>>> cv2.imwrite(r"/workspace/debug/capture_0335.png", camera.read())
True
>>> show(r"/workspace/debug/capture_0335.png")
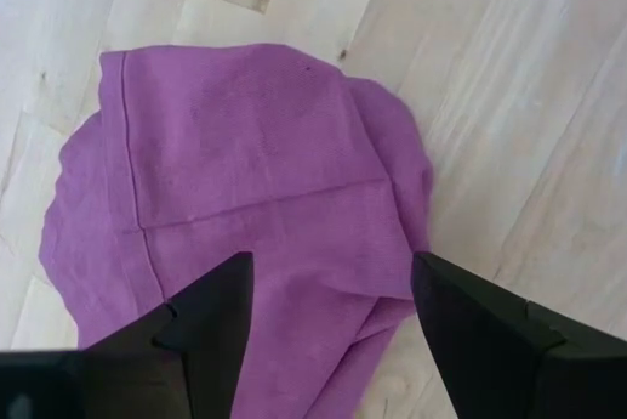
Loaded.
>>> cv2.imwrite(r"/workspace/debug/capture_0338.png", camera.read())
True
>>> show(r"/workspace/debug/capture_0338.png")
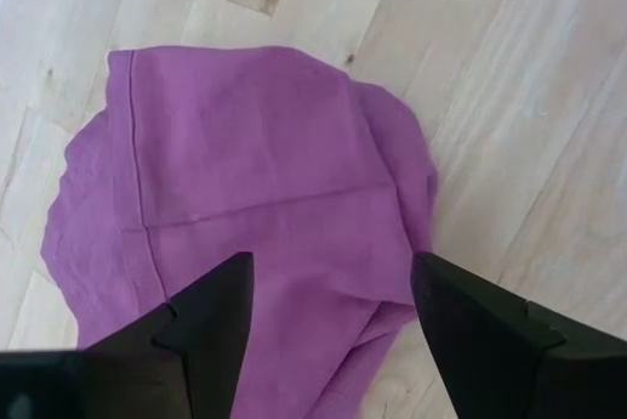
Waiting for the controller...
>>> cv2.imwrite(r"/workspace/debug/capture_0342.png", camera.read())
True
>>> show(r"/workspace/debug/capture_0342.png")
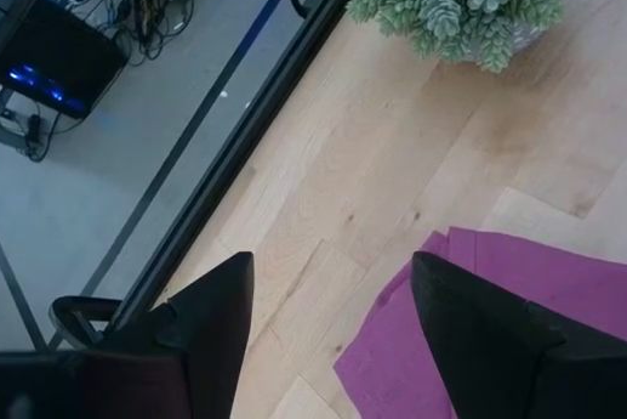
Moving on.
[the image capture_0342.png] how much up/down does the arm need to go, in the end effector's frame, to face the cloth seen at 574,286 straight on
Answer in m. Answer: 0.050 down
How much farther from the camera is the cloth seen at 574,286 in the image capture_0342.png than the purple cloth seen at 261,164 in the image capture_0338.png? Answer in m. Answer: 0.034
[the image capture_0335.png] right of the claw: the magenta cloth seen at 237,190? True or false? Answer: False
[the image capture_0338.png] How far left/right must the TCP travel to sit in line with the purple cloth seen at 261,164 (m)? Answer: 0.027 left
